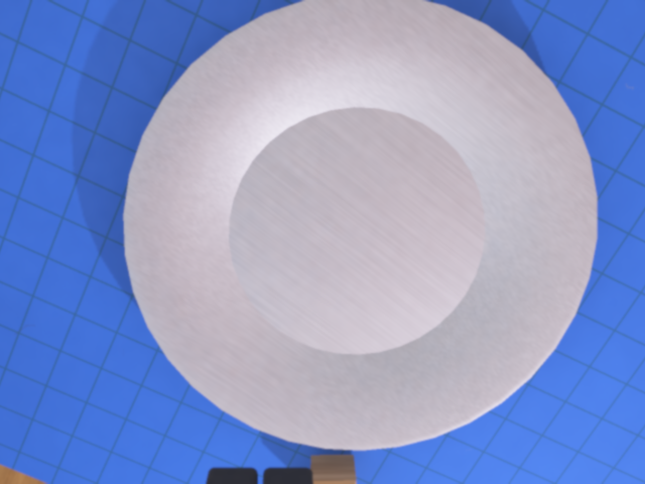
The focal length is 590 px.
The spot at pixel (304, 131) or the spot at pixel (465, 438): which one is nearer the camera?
spot at pixel (304, 131)
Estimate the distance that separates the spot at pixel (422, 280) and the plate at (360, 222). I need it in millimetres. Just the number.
42
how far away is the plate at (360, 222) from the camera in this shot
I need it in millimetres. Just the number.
272
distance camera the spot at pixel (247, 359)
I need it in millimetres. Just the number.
283
